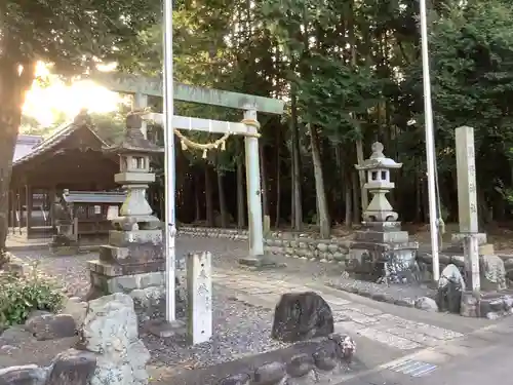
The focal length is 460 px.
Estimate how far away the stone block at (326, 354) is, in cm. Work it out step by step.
Edges: (325, 342), (325, 371)
Physical size ≈ 26.0 cm
Apparent size = 371 − 342 = 29 px
Distance from the camera = focal length × physical size / apparent size = 460 × 26.0 / 29 = 412.4 cm
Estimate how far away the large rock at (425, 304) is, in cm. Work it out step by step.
Edges: (414, 301), (438, 307)
Physical size ≈ 33.9 cm
Apparent size = √((438 − 414)² + (307 − 301)²) = 25 px
Distance from the camera = focal length × physical size / apparent size = 460 × 33.9 / 25 = 623.8 cm
